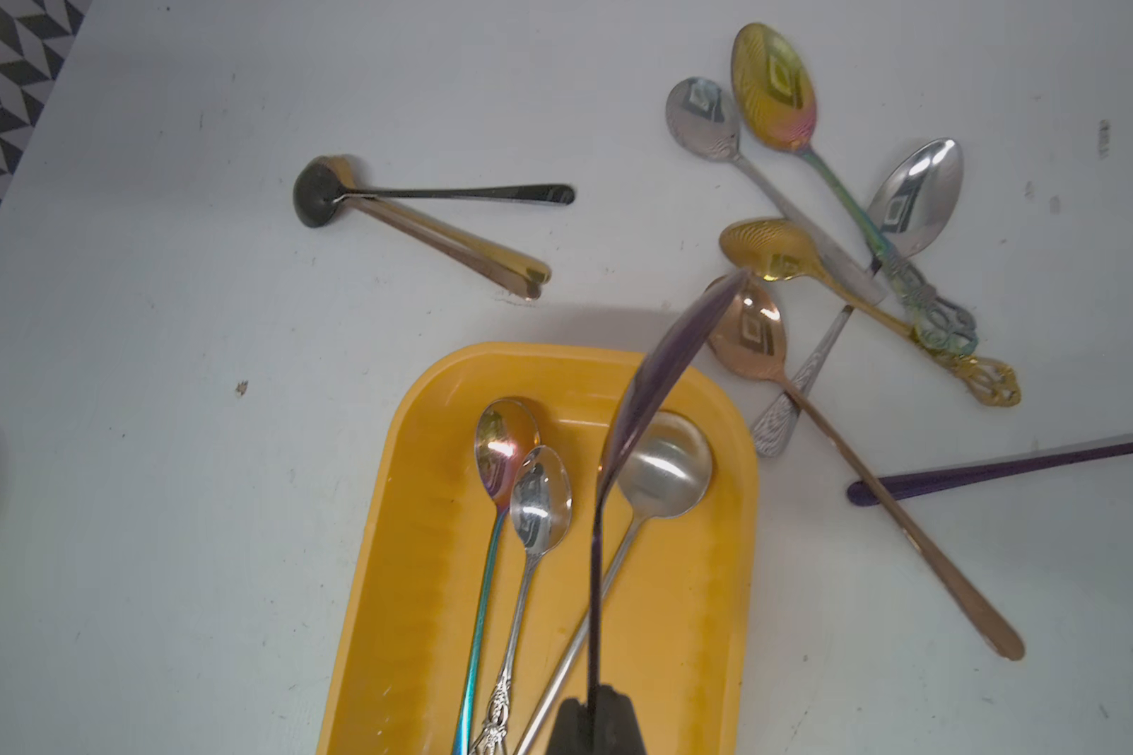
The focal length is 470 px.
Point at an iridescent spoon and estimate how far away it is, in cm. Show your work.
Location: (772, 83)
Edge pixels: (737, 36), (948, 353)
Span in the image = sqrt((948 - 737)^2 + (353 - 36)^2) = 381 px
True span ≈ 20.5 cm
Distance from the camera = focal length * true span / span in the image = 470 * 20.5 / 381 = 25.3 cm
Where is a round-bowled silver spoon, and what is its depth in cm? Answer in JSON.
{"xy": [668, 466], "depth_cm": 22.2}
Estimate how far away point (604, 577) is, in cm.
24.3
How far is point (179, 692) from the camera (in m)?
0.29
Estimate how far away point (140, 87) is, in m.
0.41
